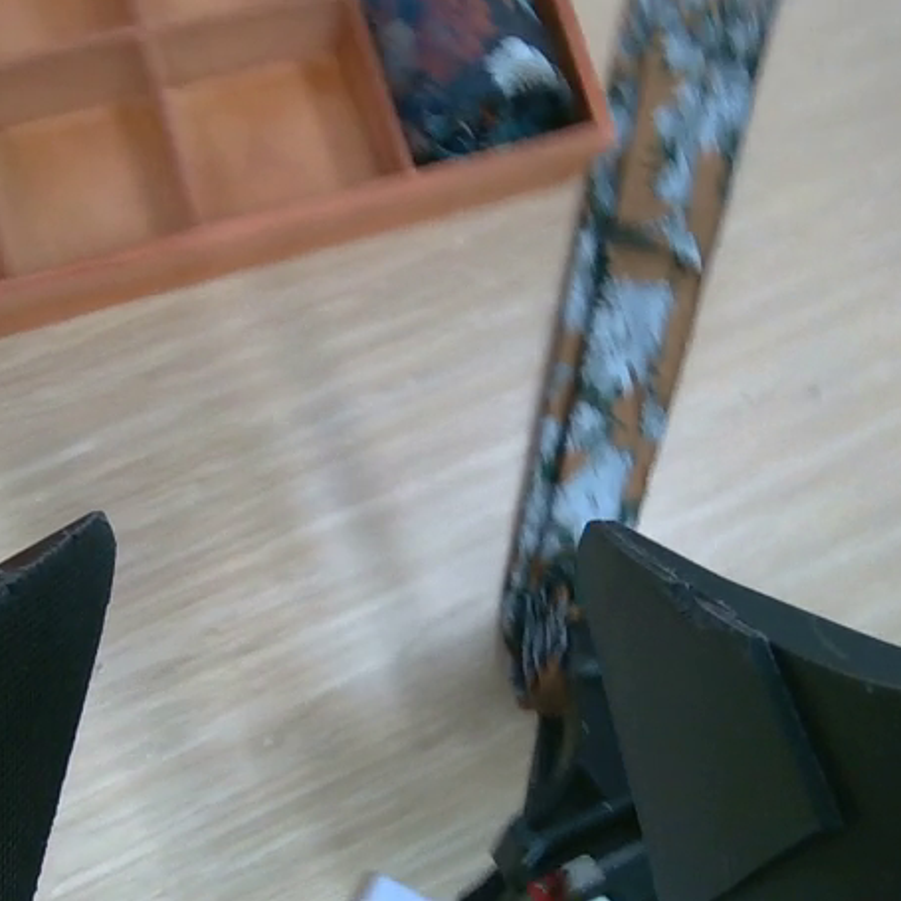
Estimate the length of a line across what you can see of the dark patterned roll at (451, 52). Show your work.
Real size ~ 5.9 cm
Endpoints: (387, 74), (539, 23)
Apparent size = sqrt((539 - 387)**2 + (74 - 23)**2) = 160 px
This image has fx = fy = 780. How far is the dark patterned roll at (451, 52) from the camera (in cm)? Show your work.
Depth = focal length * real size / apparent size = 780 * 5.9 / 160 = 28.8 cm
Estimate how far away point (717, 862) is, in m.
0.10
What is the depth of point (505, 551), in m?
0.35
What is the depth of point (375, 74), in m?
0.31
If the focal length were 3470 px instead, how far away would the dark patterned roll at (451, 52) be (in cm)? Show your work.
Depth = focal length * real size / apparent size = 3470 * 5.9 / 160 = 128.0 cm
